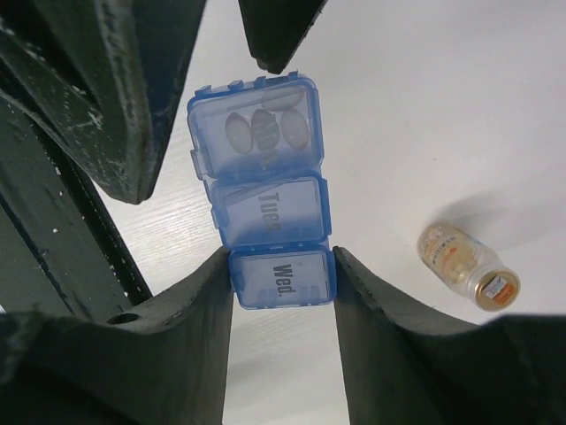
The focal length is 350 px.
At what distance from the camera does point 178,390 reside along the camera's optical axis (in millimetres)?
69

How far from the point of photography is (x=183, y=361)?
7.0cm

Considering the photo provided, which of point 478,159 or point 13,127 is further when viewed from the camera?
point 478,159

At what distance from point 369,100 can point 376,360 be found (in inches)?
11.07

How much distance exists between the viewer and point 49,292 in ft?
1.125

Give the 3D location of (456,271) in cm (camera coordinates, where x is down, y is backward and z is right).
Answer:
(4.9, -29.9, 14.8)

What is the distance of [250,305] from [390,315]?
0.239 ft

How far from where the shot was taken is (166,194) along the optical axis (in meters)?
0.326

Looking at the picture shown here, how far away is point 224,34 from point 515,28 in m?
0.257

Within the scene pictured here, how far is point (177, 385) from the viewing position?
6.8 cm

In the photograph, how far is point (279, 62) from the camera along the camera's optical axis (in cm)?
13.3

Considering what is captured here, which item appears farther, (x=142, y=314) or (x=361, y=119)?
(x=361, y=119)

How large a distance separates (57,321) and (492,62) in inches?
14.89

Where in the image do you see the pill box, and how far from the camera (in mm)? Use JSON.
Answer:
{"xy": [263, 196], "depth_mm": 115}

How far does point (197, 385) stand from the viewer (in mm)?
80

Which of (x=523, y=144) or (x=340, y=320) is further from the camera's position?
(x=523, y=144)

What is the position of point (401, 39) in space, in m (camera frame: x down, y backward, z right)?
(-0.153, -0.300, 0.101)

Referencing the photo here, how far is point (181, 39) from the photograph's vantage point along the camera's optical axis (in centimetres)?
5.2
